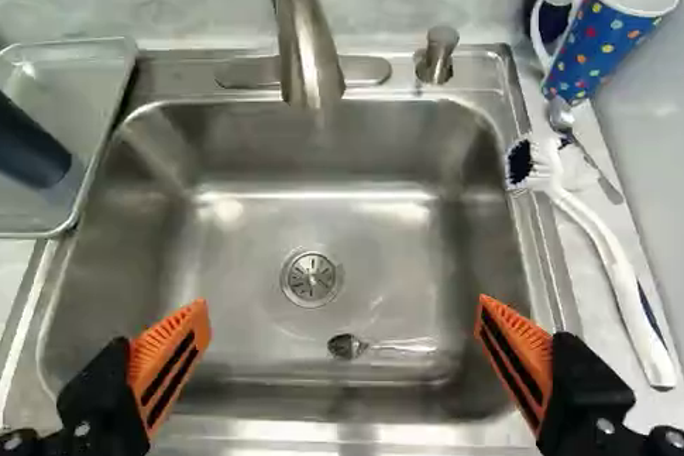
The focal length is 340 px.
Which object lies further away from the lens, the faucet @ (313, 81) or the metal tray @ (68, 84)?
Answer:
the metal tray
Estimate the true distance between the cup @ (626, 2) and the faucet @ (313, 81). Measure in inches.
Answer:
about 14.8 in
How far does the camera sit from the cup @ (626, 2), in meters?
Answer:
about 0.359 m
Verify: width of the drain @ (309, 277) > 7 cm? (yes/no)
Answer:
yes
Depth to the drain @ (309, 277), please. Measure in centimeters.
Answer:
about 61.3 cm
